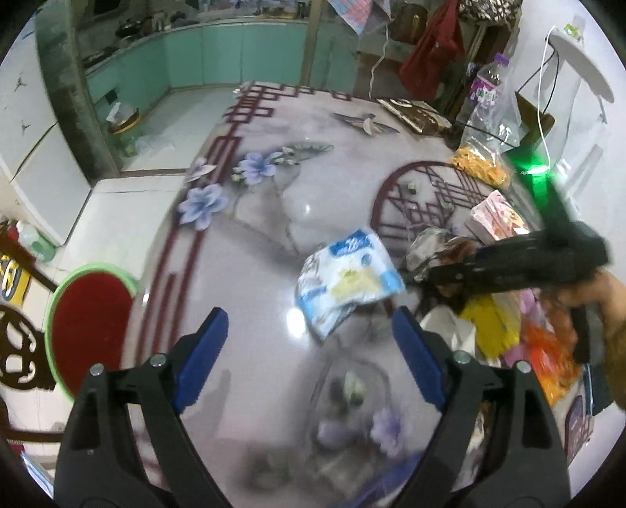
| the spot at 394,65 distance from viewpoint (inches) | 29.2 |
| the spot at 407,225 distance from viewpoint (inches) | 11.3 |
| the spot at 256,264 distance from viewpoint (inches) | 9.1 |
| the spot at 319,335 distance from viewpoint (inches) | 8.0 |
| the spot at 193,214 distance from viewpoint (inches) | 9.9 |
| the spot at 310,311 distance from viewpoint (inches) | 7.8 |
